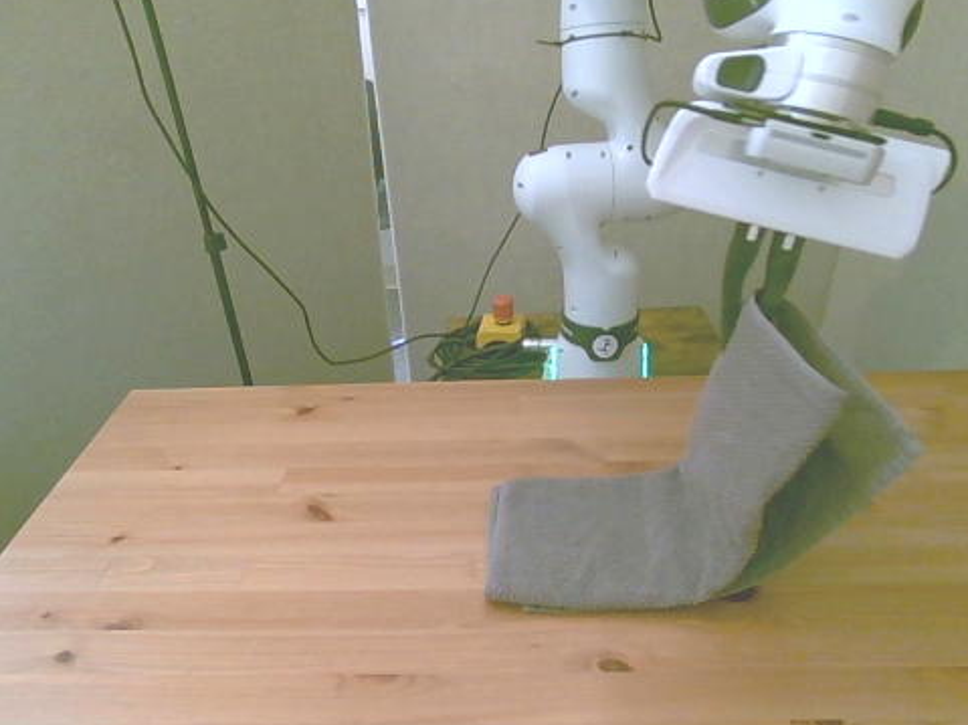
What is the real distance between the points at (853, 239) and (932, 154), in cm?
7.7
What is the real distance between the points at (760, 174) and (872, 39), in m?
0.104
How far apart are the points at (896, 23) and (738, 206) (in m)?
0.147
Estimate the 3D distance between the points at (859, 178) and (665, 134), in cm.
14.2
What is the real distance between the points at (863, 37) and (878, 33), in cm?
1.0
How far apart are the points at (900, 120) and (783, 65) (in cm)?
9.9
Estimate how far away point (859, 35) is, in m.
0.514
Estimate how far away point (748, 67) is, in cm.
54.0
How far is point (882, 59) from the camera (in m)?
0.523
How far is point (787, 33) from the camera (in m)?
0.548
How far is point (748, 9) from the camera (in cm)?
57.6
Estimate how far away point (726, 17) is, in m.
0.600
